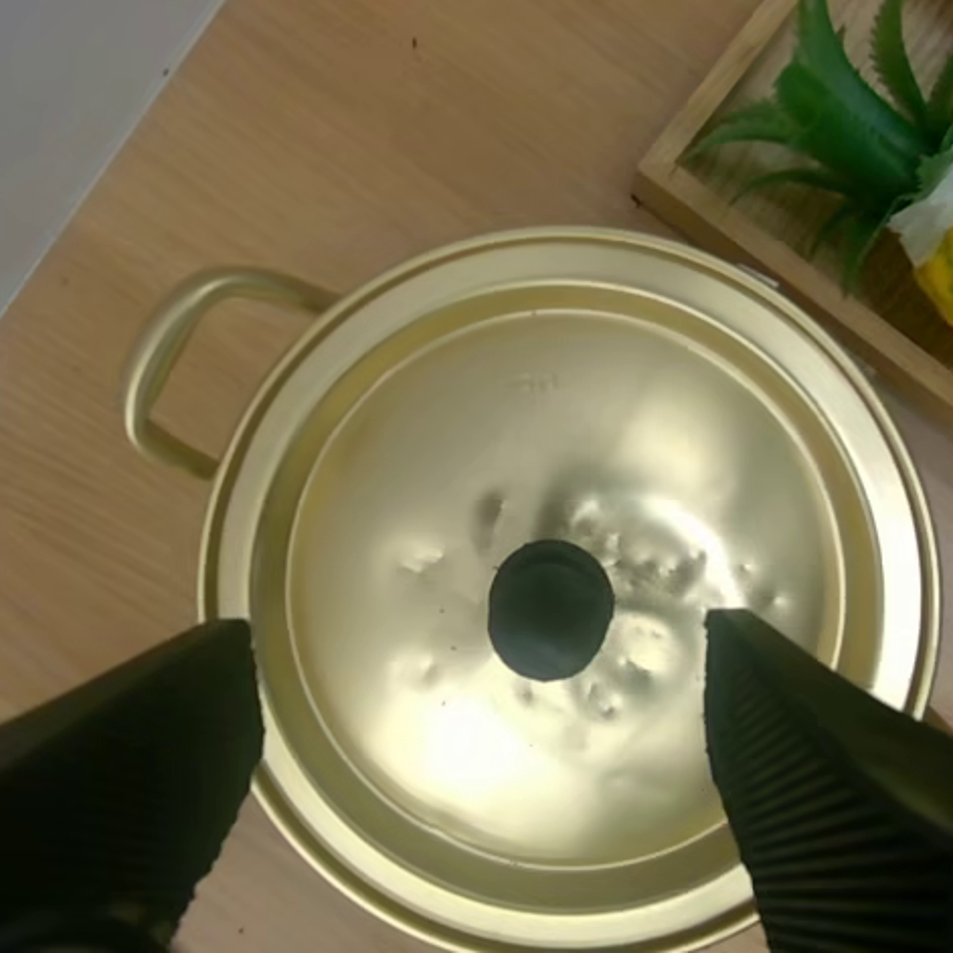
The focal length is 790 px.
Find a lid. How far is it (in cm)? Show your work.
Location: (721, 486)
Endpoints: (324, 876), (790, 303)
Size in pixels = sqrt((790 - 324)^2 + (876 - 303)^2) = 739 px
True size: about 16.9 cm
Distance = focal length * true size / size in pixels = 790 * 16.9 / 739 = 18.1 cm
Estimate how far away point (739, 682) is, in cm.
10.5
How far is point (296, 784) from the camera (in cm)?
18.5
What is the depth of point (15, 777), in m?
0.068
